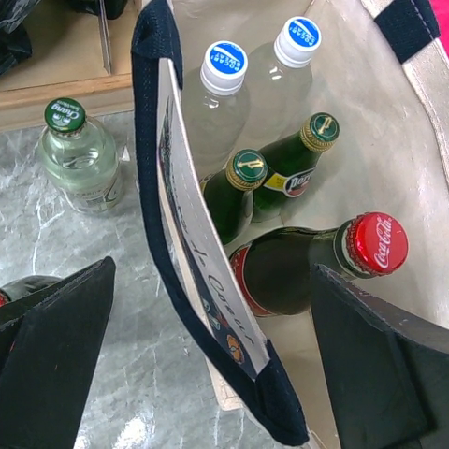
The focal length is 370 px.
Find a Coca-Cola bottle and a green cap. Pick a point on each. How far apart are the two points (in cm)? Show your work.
Coca-Cola bottle: at (368, 248), depth ≈ 15.3 cm
Green cap: at (64, 112), depth ≈ 25.4 cm
Gap across the image ≈ 19.4 cm
Depth gap = 25.4 − 15.3 = 10.1 cm
Straight-line distance = √(gap across the image² + depth gap²) = √(19.4² + 10.1²) = 21.9 cm
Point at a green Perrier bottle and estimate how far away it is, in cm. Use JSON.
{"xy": [225, 189], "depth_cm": 28.4}
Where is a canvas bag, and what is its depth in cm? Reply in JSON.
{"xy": [407, 159], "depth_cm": 27.3}
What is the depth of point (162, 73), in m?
0.187
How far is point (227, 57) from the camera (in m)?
0.248
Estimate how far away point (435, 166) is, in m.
0.250
